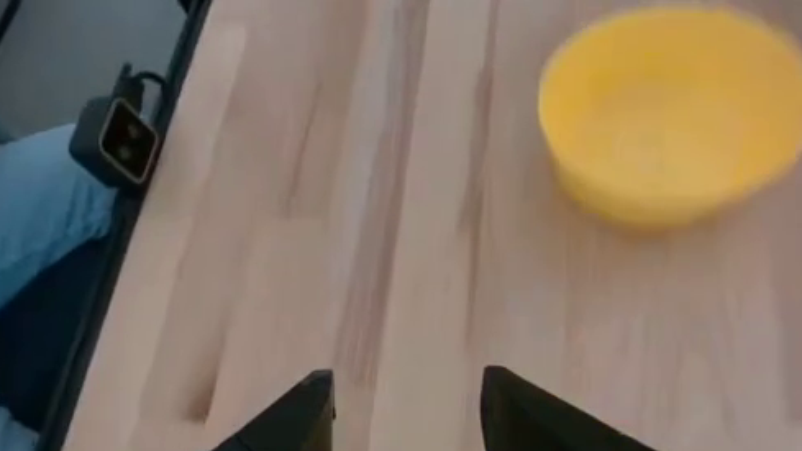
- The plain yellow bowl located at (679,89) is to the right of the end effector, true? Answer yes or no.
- Yes
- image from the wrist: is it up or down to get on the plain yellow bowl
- Up
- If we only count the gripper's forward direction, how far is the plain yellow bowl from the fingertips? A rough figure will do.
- Roughly 22 centimetres
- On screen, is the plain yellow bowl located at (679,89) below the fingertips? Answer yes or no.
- No
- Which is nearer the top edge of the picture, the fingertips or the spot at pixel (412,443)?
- The fingertips
